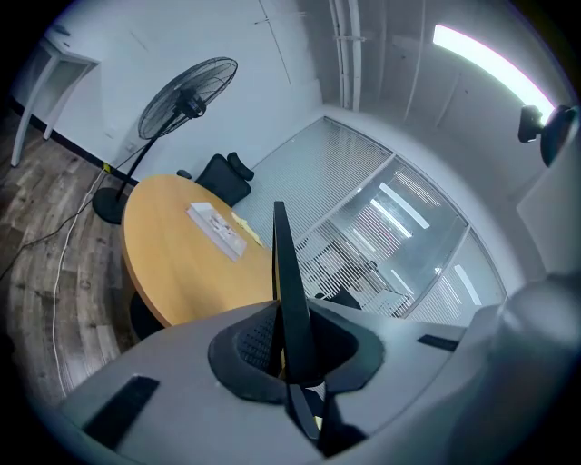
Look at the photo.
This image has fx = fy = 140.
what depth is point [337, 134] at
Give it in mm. approx. 1427 mm
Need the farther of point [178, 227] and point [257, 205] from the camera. point [257, 205]
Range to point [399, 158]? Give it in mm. approx. 1140 mm
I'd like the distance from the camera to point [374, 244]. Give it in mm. approx. 1047 mm
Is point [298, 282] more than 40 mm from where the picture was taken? yep
